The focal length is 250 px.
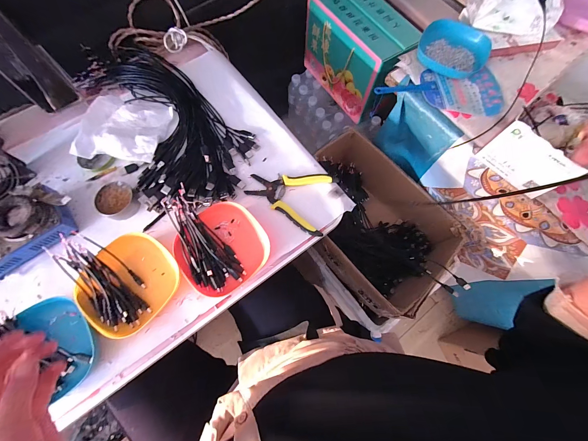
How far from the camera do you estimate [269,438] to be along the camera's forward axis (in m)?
0.221

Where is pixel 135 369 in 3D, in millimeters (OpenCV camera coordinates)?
(-236, 222, 372)

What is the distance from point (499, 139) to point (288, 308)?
0.470 metres

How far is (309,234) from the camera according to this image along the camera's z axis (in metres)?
0.434

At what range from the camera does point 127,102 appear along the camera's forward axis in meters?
0.517

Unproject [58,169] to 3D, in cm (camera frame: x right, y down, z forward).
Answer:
(-46.1, -10.0, 48.8)

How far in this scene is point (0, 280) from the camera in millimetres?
411

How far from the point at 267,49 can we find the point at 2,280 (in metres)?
0.896

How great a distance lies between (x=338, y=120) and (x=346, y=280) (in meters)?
0.551

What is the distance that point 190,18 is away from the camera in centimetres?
61.4

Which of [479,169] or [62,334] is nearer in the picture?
[62,334]

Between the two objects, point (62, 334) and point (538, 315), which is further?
point (62, 334)

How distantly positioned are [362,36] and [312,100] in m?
0.260

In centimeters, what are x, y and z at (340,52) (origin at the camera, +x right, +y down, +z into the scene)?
(13.6, -49.2, 73.2)

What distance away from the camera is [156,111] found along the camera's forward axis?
1.686ft

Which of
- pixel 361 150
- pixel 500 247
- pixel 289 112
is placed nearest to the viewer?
pixel 500 247

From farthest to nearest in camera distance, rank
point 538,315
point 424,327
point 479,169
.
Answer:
point 424,327, point 479,169, point 538,315

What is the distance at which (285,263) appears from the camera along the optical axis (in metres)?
0.423

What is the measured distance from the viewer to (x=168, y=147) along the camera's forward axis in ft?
1.580

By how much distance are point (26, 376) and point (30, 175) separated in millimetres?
419

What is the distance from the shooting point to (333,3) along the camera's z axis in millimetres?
696

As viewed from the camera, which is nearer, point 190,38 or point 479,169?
point 479,169

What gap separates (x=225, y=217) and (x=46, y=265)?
31.6cm
